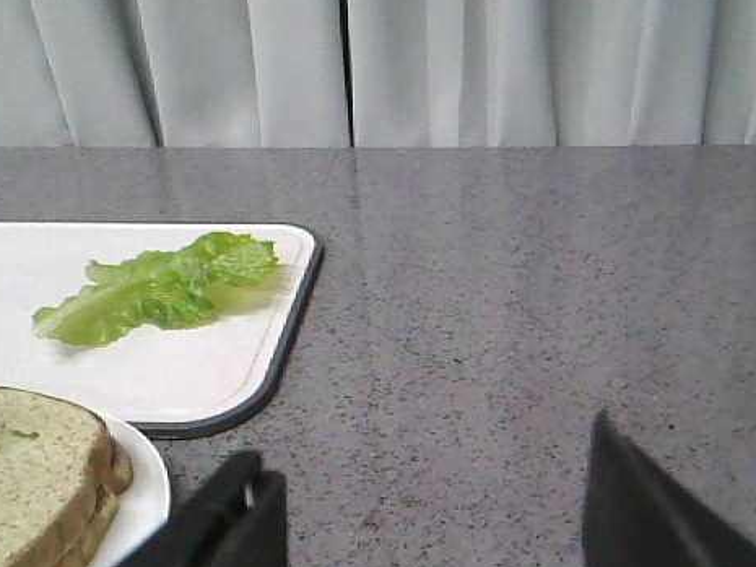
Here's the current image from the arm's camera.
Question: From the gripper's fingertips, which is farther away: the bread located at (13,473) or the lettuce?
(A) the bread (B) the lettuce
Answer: B

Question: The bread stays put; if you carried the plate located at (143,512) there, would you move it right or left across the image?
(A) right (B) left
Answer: B

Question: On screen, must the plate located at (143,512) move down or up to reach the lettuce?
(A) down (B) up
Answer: B

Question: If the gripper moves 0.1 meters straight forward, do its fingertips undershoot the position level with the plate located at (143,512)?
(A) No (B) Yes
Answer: B

